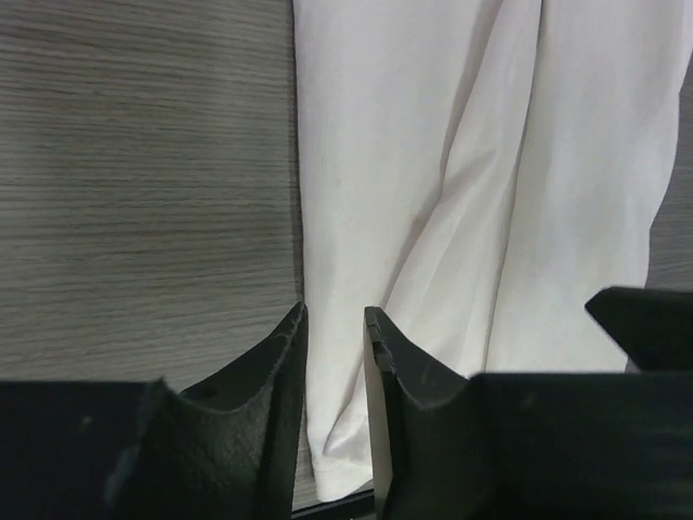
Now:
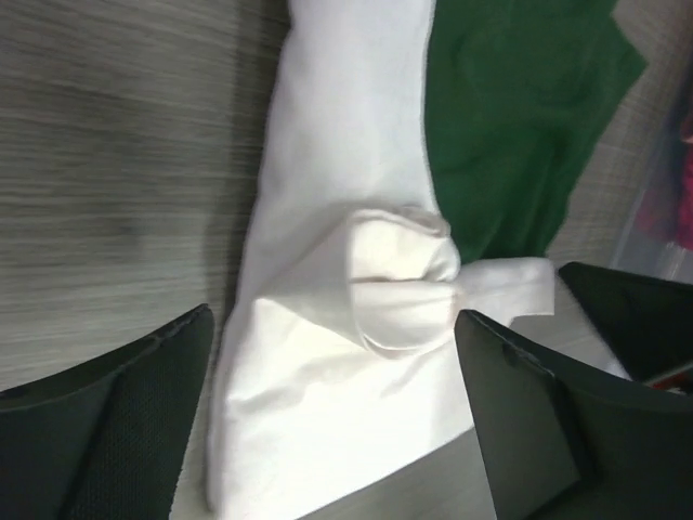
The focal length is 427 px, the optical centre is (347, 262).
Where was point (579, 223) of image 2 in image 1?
out of view
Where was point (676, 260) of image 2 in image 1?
out of view
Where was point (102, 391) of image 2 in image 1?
on the gripper
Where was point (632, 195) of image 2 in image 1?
out of view
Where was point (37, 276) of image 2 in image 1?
out of view
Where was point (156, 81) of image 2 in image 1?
out of view
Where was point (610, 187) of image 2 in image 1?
out of view
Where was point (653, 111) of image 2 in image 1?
out of view
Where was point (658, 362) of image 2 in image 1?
out of view
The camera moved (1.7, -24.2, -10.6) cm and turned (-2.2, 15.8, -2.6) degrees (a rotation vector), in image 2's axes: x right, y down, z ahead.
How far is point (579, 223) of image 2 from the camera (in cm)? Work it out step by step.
Match in image 1: out of view, so can't triangulate
Estimated depth ≈ 38.5 cm
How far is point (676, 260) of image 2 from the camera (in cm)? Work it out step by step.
Match in image 1: out of view, so can't triangulate
Estimated depth ≈ 60.0 cm
